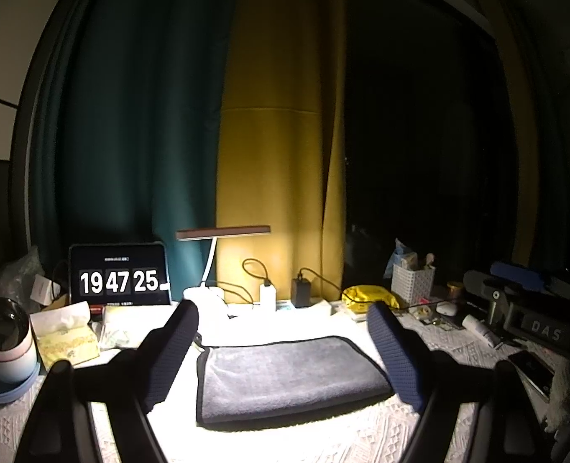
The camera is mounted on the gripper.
Input: If I'm looking through this camera, how far away is the spot at column 322, row 298? Roughly is fine.
Output: 68 centimeters
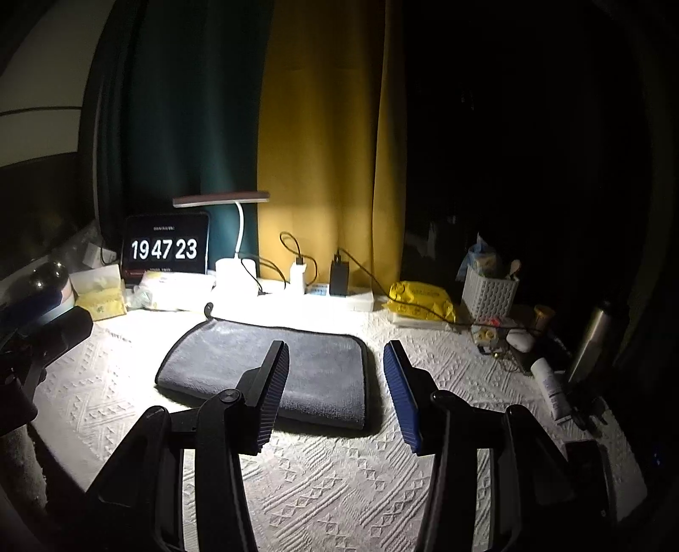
Input: If I'm looking through this camera, how far away is the spot at column 270, row 266? Roughly is fine.
Output: 62 centimeters
